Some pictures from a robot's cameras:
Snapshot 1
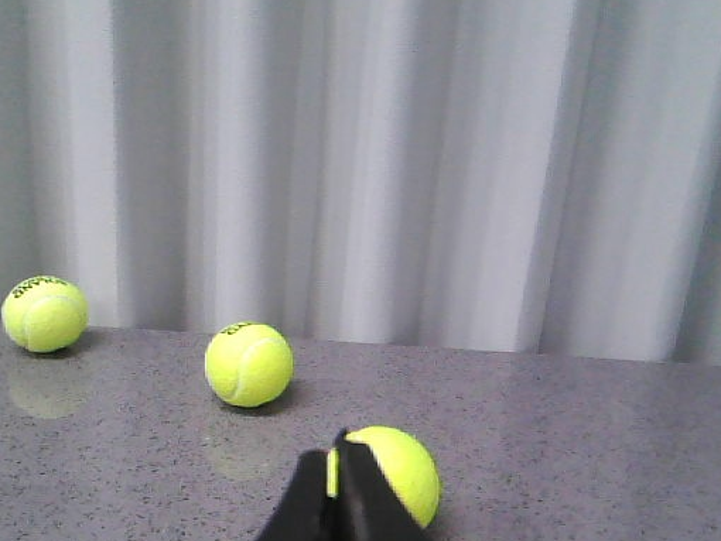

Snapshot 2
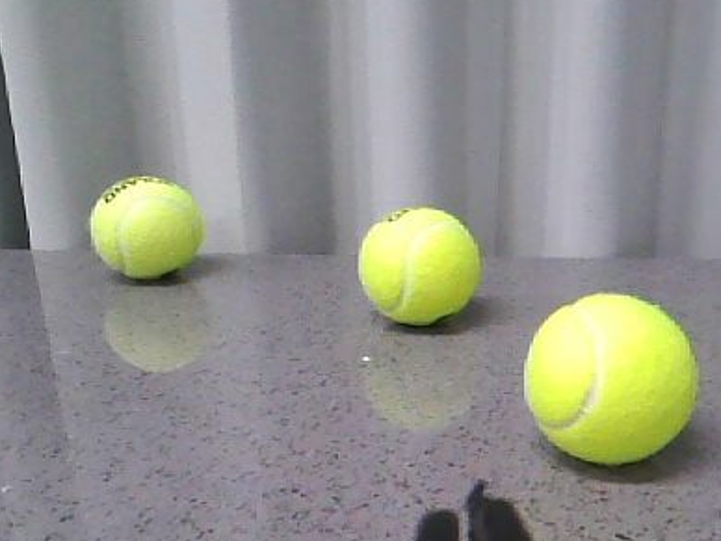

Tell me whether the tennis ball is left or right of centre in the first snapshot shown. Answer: left
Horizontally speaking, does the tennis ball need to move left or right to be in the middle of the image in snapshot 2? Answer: left
